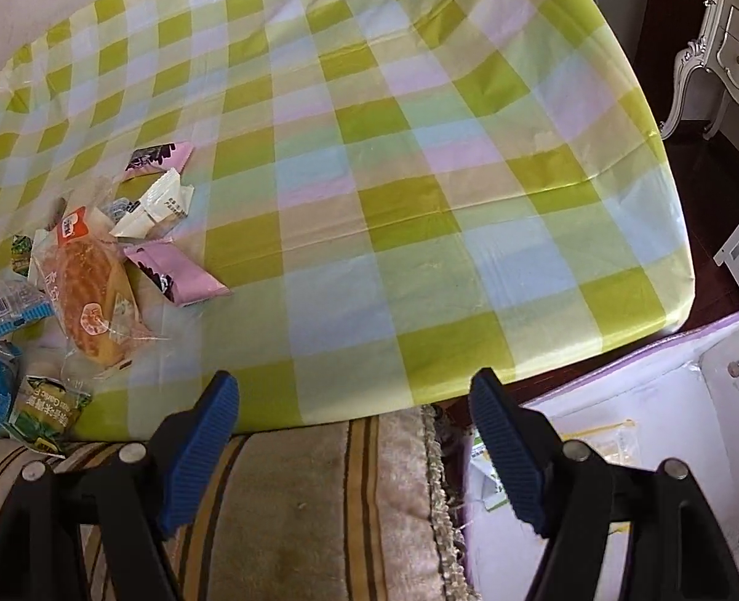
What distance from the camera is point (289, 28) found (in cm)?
39.0

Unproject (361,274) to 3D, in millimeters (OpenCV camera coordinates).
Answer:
(-5, -15, 224)

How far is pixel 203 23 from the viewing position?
1.343 feet

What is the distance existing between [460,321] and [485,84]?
0.741 ft

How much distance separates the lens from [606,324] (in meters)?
0.190

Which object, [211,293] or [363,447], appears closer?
[363,447]

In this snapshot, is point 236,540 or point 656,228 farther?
point 656,228

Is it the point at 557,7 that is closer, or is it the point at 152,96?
the point at 557,7

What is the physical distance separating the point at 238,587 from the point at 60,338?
24.3 cm

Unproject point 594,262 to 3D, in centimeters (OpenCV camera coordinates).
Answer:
(14.3, -2.2, 21.0)

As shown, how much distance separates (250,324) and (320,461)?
3.61 inches

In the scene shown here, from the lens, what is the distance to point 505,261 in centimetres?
21.7

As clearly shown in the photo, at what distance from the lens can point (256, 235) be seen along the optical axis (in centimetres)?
24.9

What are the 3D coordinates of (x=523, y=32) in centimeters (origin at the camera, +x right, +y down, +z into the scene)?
(13.7, -22.9, 24.9)

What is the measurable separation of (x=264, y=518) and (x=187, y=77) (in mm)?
500

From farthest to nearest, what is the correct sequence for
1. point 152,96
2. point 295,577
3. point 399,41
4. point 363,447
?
point 152,96 → point 399,41 → point 363,447 → point 295,577

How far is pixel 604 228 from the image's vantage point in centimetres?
22.0

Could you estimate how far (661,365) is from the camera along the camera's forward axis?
0.813 ft

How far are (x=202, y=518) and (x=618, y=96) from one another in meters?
0.355

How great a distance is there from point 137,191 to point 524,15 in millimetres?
390

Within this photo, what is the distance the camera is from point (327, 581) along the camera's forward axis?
0.113m

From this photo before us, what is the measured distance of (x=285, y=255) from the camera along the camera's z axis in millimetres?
237

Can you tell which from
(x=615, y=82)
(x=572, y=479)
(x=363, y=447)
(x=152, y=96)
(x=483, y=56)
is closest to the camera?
(x=572, y=479)
